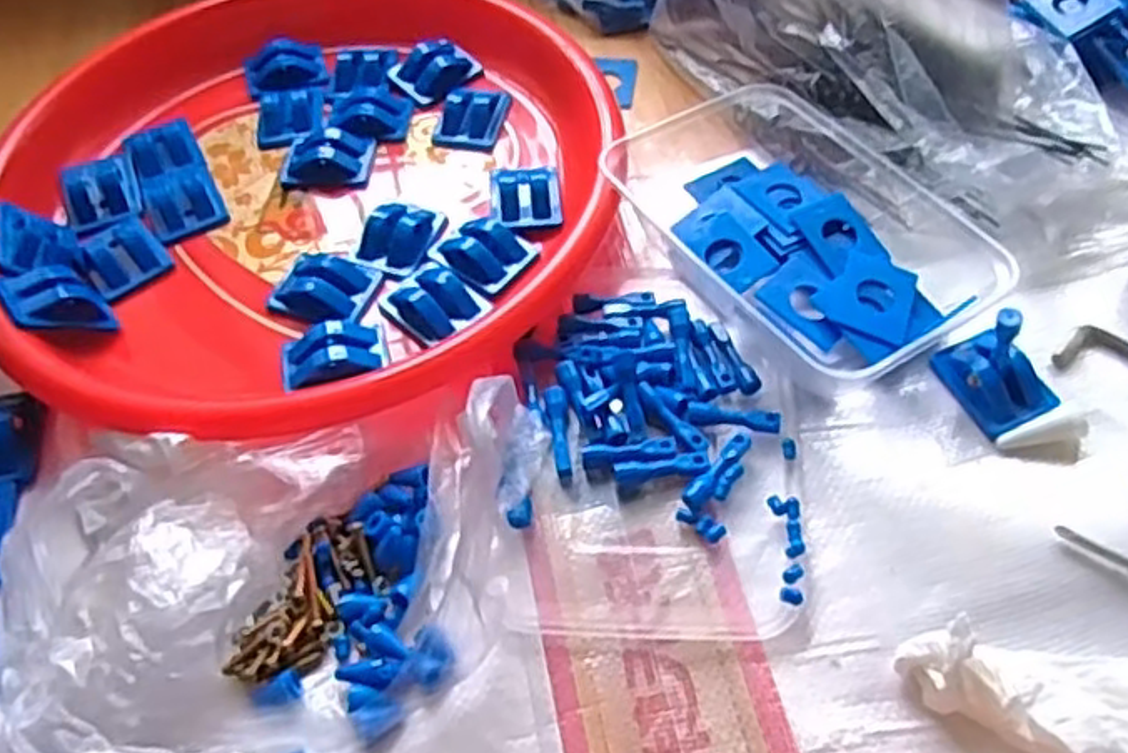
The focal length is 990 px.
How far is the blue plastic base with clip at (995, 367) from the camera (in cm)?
39.7
